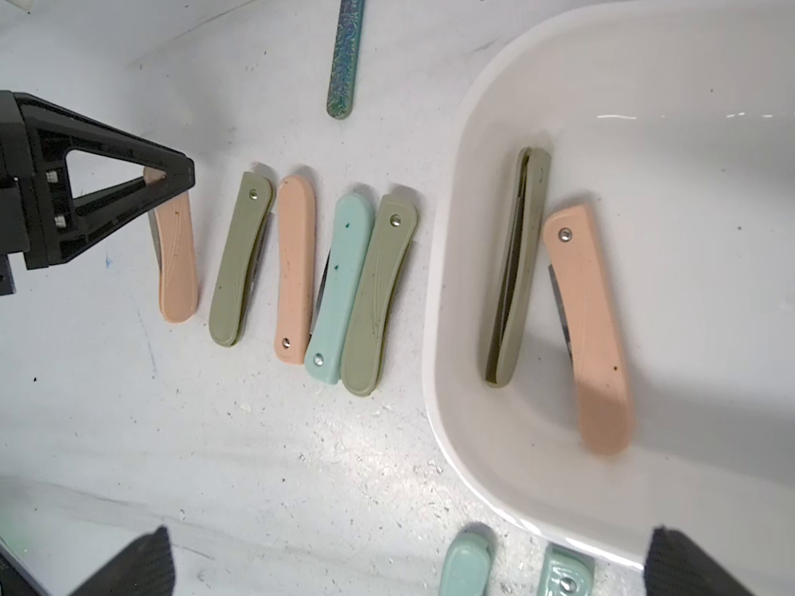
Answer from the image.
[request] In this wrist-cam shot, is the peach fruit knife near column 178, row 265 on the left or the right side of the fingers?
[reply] Left
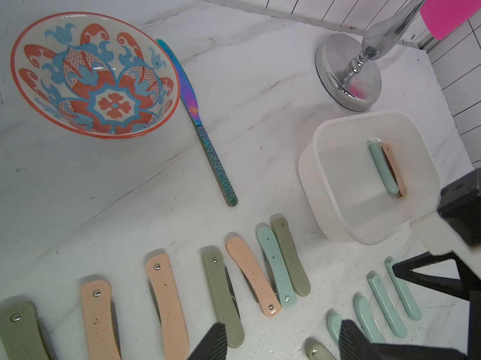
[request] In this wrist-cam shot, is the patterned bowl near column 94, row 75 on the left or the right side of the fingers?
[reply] Left
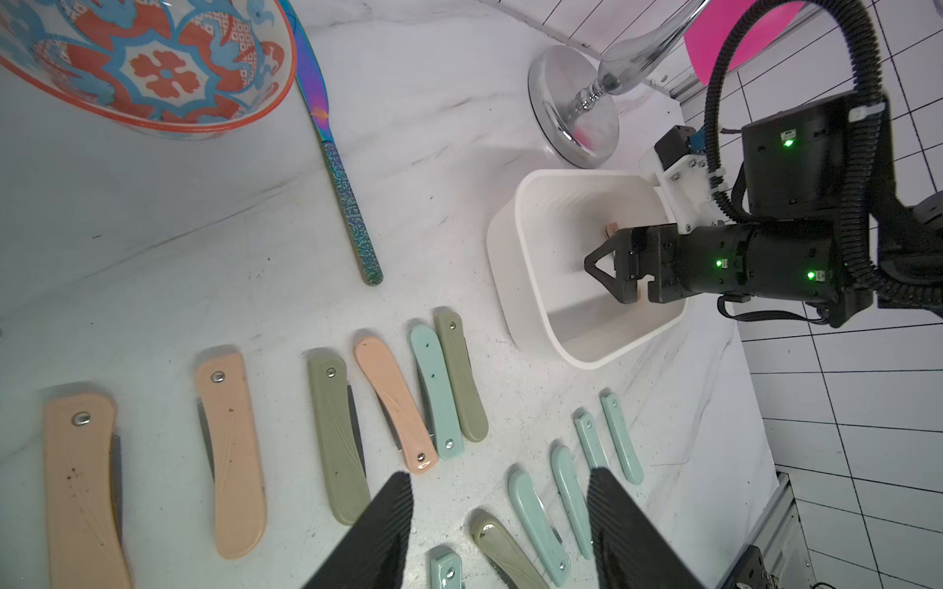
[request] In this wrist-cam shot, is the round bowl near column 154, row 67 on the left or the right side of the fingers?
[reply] Left
